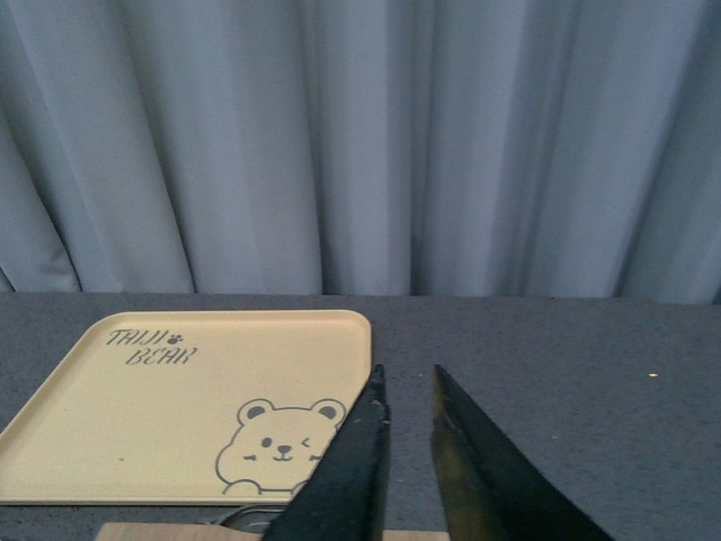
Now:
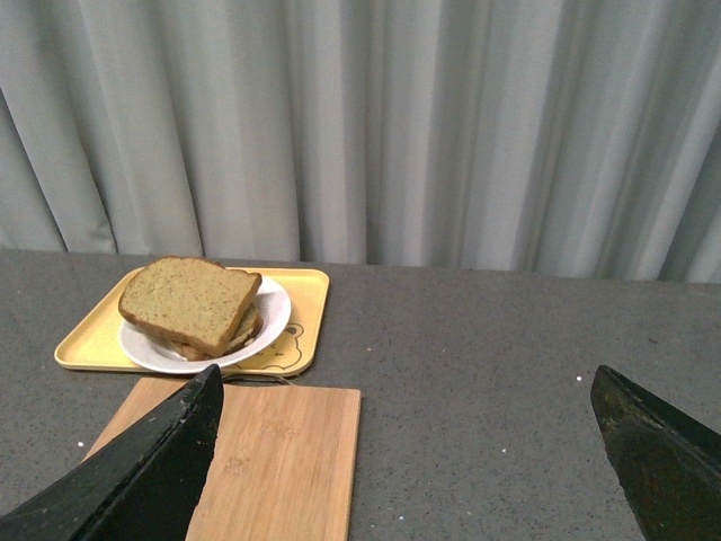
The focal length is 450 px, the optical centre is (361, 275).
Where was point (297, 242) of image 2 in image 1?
[319, 269]
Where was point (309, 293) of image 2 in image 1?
[345, 348]
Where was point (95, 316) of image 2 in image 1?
[40, 400]
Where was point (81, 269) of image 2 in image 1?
[31, 319]
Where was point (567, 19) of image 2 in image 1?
out of view
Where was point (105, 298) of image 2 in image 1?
[58, 367]
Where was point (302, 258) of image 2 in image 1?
[325, 289]
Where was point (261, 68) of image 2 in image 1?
[267, 29]
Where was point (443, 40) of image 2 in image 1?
out of view
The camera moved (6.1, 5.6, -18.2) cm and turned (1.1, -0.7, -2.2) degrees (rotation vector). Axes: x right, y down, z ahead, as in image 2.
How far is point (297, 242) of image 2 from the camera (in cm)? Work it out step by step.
Match in image 1: (319, 269)
Lens distortion: small
Without the rotation = (319, 269) rotated by (-1.1, 0.7, 2.2) degrees = (325, 276)
Shift in y = 276 - 242 = 34 px
Pixels from centre = 276 - 275 = 1 px
Depth = (focal length · move down - pixels from centre · move ahead) / shift = (450 · 5.6 - 1 · (-18.2)) / 34 = (2520 - (-18.2)) / 34 = 2538.2 / 34 = 74.7 cm
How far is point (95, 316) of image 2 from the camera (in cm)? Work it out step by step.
Match in image 1: (40, 400)
Lens distortion: small
Without the rotation = (40, 400) rotated by (-1.1, 0.7, 2.2) degrees = (42, 396)
Shift in y = 396 - 316 = 80 px
Pixels from centre = 396 - 275 = 121 px
Depth = (focal length · move down - pixels from centre · move ahead) / shift = (450 · 5.6 - 121 · (-18.2)) / 80 = (2520 - (-2202.2)) / 80 = 4722.2 / 80 = 59.0 cm
